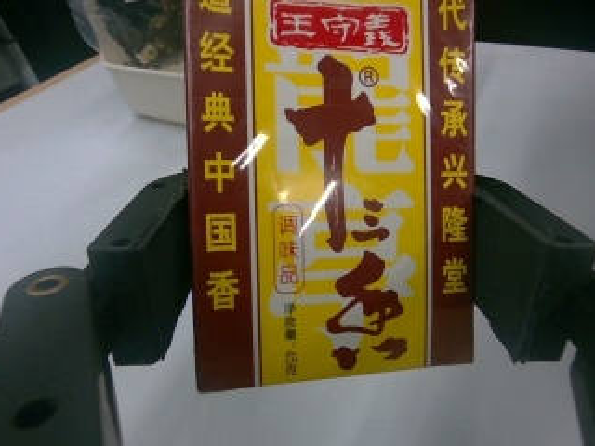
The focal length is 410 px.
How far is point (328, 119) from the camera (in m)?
0.081
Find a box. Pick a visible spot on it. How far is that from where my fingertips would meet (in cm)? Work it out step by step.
Where the fingertips would meet: at (317, 205), depth ≈ 10.8 cm
Box: at (330, 80), depth ≈ 8.0 cm
Ahead = object depth − fingertip depth = 8.0 − 10.8 = -2.8 cm
Right of the fingertips ≈ 0.1 cm
Down from the fingertips ≈ -2.4 cm
Total distance = √(ahead² + right² + down²) = √((-2.8)² + 0.1² + (-2.4)²) = 3.7 cm
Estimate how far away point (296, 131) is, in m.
0.080
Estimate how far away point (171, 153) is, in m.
0.301
